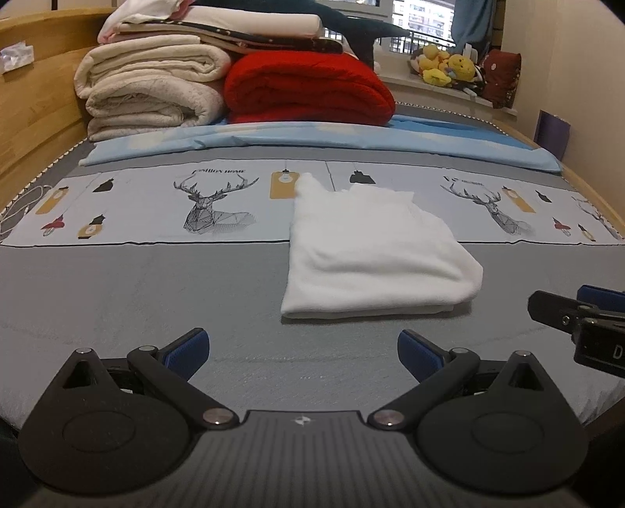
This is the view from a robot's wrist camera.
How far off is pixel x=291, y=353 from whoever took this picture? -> 29.9 cm
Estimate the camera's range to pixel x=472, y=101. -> 122.2 cm
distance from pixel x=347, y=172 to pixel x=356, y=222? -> 28.6 cm
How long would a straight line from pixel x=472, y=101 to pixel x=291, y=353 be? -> 164.3 cm
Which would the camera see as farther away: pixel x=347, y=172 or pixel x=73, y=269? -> pixel x=347, y=172
